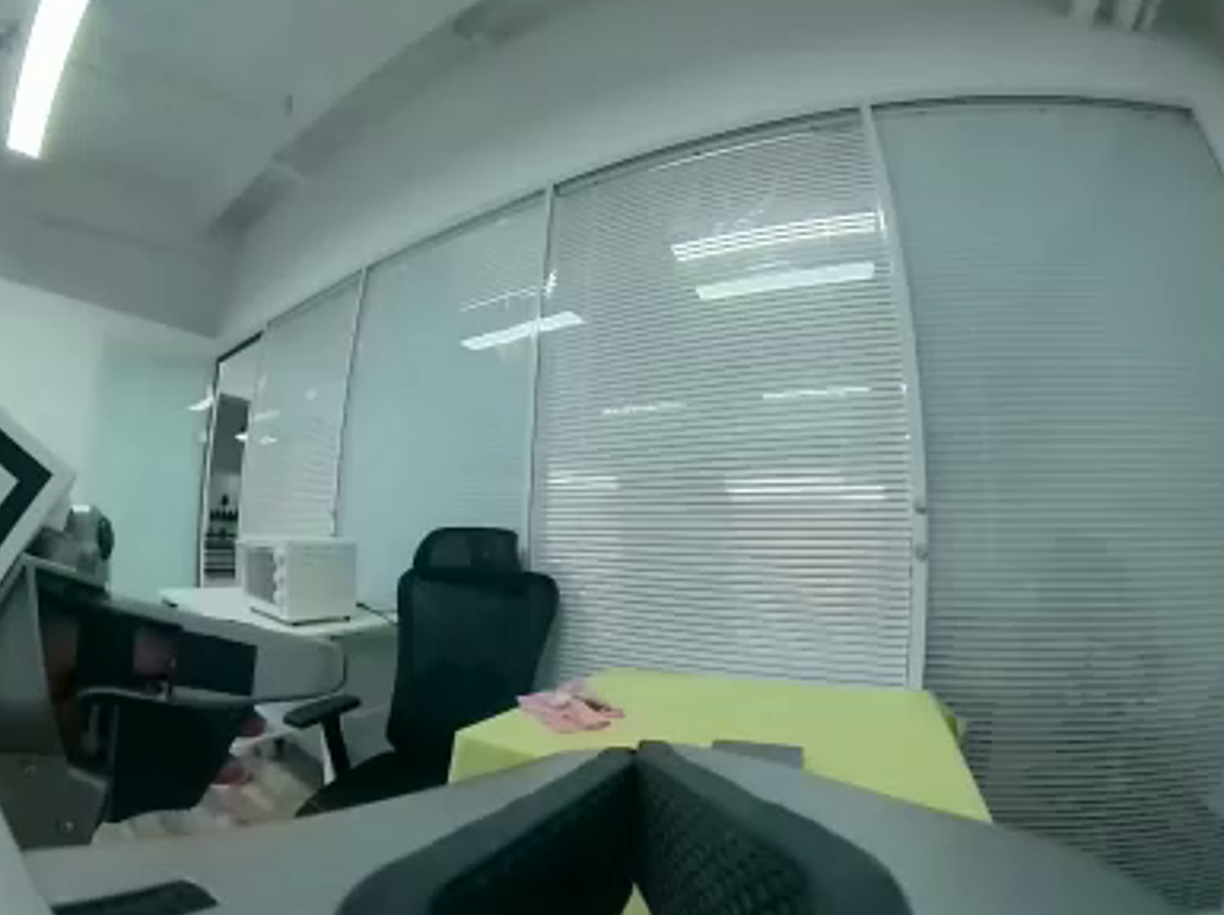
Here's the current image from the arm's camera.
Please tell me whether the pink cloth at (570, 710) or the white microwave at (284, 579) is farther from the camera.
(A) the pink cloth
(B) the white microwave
(B) the white microwave

